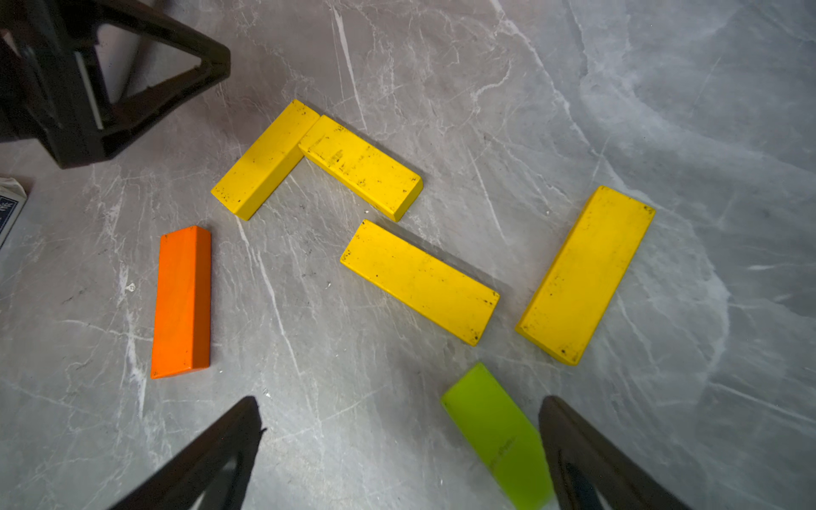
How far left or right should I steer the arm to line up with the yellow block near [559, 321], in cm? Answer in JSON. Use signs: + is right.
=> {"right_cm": 8.1}
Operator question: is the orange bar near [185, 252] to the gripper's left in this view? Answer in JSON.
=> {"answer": true}
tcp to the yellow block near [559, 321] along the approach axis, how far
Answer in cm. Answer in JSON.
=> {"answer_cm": 5.3}
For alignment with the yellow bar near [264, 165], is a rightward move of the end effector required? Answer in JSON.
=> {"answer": false}
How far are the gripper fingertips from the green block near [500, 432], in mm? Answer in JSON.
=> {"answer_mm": 72}
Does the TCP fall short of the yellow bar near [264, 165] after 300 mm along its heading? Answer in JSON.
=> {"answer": false}
